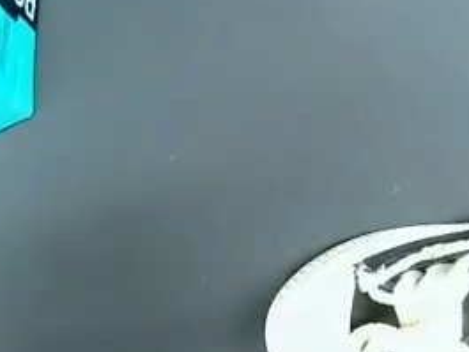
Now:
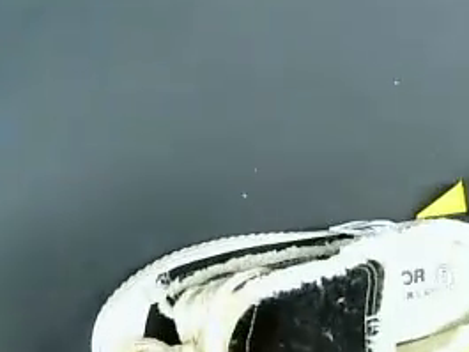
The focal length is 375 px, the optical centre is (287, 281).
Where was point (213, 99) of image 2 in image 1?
[354, 100]
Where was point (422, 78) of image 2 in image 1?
out of view
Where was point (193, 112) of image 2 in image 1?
[337, 110]
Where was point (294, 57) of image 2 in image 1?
[417, 65]
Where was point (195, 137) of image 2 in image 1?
[343, 134]
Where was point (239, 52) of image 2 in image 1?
[369, 55]
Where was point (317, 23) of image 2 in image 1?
[429, 35]
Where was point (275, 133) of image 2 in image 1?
[413, 135]
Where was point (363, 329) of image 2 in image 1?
out of view
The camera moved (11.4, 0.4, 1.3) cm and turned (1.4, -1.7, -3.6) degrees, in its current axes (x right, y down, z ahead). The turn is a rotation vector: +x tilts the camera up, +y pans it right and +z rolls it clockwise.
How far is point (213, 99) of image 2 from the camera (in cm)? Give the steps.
In image 1: (354, 100)
Lens distortion: too large to triangulate
Depth ≈ 23.2 cm
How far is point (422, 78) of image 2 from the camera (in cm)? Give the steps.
In image 1: out of view, so can't triangulate
Depth ≈ 23.7 cm
